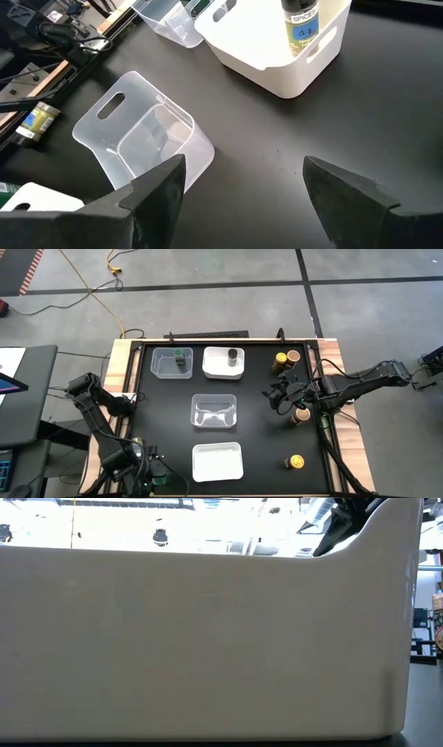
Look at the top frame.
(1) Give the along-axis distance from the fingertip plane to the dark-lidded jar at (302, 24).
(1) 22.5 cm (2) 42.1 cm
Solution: 1
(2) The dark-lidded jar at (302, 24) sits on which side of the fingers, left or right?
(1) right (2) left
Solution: 1
